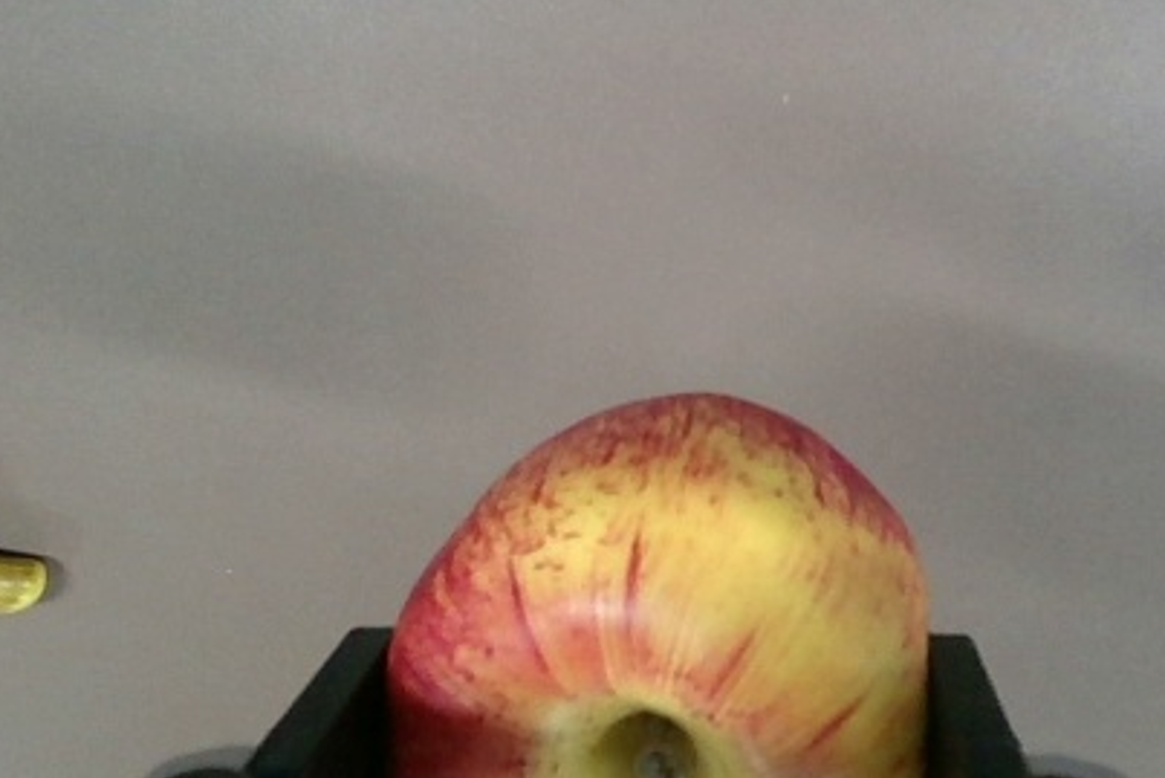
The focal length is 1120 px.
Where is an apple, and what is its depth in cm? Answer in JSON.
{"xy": [657, 655], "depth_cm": 12.5}
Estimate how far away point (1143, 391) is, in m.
0.353
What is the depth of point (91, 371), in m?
0.352
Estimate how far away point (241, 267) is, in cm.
34.4
